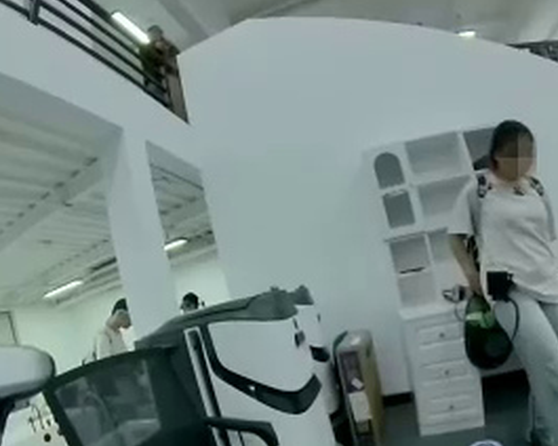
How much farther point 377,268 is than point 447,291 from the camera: 0.4 m.
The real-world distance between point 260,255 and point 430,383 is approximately 1.6 m.
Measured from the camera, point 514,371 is 1.8 m away.
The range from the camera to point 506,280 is 1.2 m.
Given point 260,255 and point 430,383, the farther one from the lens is point 260,255.
